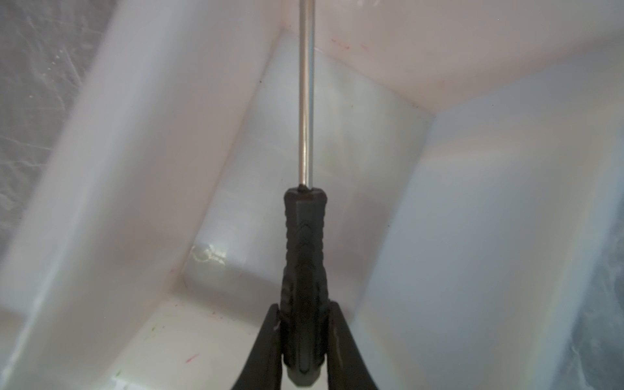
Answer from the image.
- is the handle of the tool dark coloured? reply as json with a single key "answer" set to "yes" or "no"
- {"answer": "yes"}
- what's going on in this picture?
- a gripper is holding a screwdriver-like tool with a black handle and a shiny shaft over a white bin on a grey marbled surface.
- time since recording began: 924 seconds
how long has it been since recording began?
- 924 seconds
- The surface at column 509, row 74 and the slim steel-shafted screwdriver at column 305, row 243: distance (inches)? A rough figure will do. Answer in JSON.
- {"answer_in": 4}
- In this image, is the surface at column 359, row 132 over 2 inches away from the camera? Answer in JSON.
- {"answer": true}
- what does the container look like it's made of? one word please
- plastic
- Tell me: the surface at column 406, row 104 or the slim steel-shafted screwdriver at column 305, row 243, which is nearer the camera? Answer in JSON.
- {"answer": "slim steel-shafted screwdriver at column 305, row 243"}
